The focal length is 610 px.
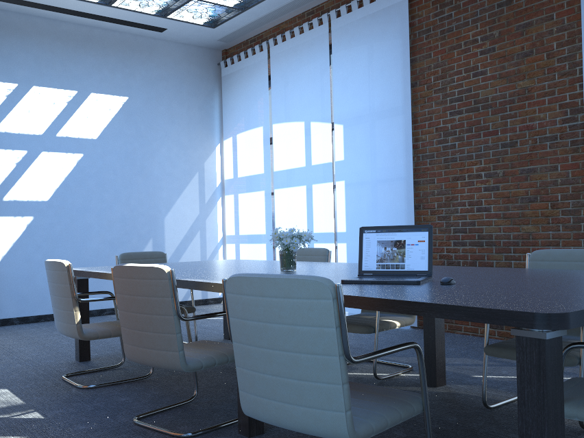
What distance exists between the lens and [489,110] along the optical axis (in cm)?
592

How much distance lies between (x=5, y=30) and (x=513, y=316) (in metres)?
7.69

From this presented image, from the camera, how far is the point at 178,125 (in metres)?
9.13

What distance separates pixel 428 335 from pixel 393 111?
129 inches

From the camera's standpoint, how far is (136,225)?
8.65 meters

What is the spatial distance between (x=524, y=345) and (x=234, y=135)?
7.68m

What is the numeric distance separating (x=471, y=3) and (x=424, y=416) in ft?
15.9

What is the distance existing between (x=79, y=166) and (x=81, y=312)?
350 cm

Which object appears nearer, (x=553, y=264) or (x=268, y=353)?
(x=268, y=353)

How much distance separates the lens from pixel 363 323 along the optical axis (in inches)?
172

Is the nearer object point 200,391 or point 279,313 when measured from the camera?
point 279,313

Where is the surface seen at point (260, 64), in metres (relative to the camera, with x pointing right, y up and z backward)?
(-0.45, 2.21, -8.71)

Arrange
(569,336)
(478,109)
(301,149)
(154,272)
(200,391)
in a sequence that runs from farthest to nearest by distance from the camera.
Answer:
1. (301,149)
2. (478,109)
3. (200,391)
4. (569,336)
5. (154,272)

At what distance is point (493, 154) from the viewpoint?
5.89 meters

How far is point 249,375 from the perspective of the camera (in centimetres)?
226

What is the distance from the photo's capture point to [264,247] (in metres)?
8.68

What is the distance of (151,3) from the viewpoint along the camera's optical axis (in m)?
7.64

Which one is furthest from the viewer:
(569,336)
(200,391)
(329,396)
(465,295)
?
(200,391)

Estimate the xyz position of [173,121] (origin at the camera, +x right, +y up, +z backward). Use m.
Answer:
(-1.78, 1.46, -9.09)

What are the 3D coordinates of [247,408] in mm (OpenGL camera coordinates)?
(-172, -727, -2306)

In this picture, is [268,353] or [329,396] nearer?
[329,396]

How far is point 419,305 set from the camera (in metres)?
2.16

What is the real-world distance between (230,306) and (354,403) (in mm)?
607
